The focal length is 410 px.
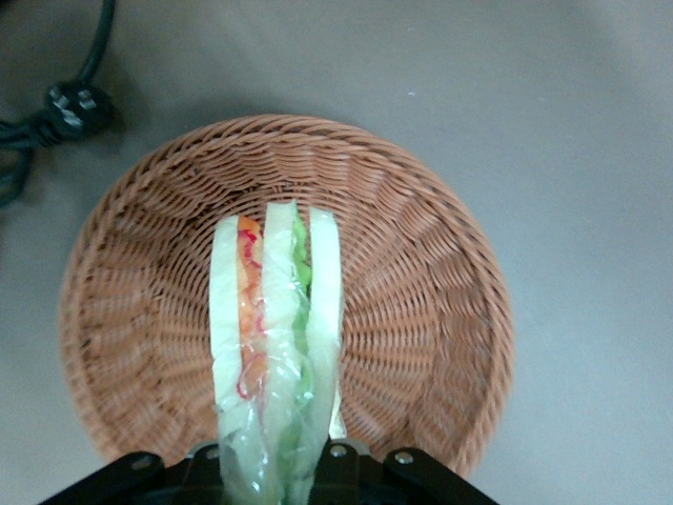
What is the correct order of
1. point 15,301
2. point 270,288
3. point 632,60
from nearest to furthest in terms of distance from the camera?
point 270,288
point 632,60
point 15,301

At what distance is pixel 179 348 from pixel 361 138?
0.206m

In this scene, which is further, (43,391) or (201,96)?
(43,391)

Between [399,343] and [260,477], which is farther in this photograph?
[399,343]

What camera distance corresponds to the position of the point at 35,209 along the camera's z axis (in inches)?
12.21

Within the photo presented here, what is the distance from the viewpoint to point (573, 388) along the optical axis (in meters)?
0.312

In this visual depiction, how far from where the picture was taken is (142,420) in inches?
11.73

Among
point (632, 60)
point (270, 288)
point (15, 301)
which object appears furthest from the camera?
point (15, 301)

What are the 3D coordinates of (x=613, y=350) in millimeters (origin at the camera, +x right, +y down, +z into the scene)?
(207, 70, 306)

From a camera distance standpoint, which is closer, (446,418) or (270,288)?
(270,288)

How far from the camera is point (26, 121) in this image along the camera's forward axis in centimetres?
28.8

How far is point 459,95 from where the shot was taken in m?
0.285

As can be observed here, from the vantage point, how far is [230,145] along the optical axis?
9.68 inches

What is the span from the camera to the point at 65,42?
0.955 ft

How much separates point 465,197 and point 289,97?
0.145 meters

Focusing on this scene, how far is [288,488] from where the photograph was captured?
4.27 inches

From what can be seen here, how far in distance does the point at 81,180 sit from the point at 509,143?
1.037ft

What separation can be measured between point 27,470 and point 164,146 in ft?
1.010

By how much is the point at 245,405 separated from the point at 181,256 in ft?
0.678

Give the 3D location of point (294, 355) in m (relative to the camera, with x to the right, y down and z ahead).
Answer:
(-0.014, 0.030, 0.127)

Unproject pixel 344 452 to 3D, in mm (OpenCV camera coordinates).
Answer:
(1, 54, 113)

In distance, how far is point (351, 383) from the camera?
30.2 cm

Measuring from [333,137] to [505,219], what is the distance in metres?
0.141
